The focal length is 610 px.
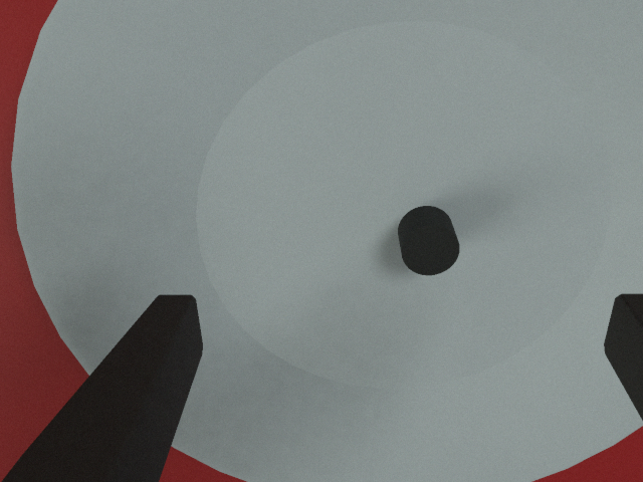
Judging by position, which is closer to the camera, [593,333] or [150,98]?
[150,98]

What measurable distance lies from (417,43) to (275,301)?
0.332 feet

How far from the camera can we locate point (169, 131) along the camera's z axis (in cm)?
18.4

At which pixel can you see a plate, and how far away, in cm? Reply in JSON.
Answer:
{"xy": [319, 181], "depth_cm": 19.5}

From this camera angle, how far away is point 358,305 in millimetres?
219

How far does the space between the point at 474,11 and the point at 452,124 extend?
3.3cm

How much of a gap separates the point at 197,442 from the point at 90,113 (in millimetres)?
130

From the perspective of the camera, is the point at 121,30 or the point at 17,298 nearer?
the point at 121,30

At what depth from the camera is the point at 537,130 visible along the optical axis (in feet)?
0.607

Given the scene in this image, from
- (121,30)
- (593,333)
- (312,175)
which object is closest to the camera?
(121,30)

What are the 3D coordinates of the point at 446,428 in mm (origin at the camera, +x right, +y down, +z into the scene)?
(50, 75, 241)

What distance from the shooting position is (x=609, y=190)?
19.4cm

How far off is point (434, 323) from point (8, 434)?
7.27 inches

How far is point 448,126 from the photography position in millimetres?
185

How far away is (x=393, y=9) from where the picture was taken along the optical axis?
16.8 cm

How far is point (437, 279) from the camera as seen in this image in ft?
0.699

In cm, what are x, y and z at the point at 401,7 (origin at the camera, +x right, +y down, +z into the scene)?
(2.2, -6.5, 16.7)

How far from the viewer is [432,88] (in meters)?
0.180

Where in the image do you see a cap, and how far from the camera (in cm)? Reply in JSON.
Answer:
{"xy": [428, 240], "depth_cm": 18.9}
